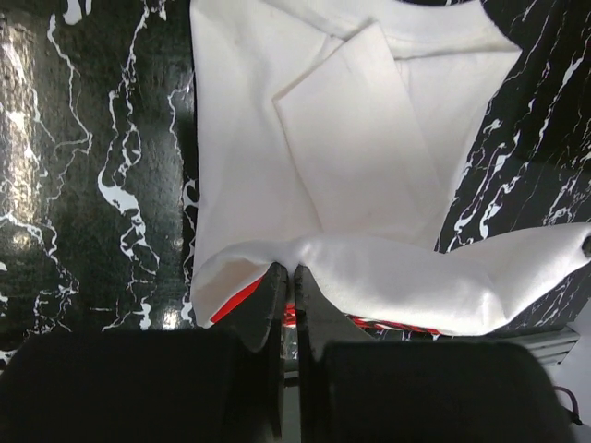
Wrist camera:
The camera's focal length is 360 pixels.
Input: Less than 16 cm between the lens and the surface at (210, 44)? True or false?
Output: False.
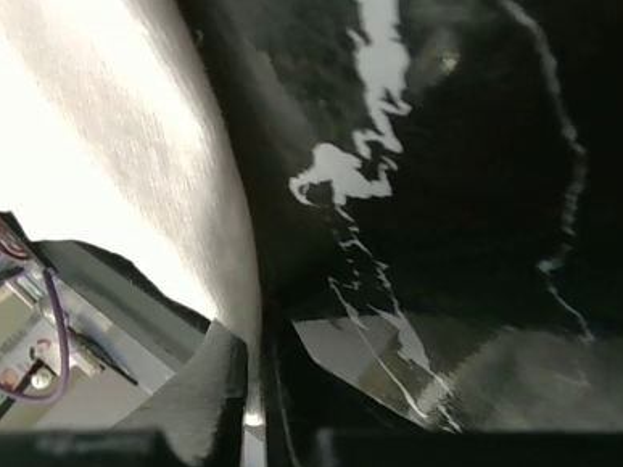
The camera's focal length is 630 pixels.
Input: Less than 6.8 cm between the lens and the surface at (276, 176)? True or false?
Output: False.
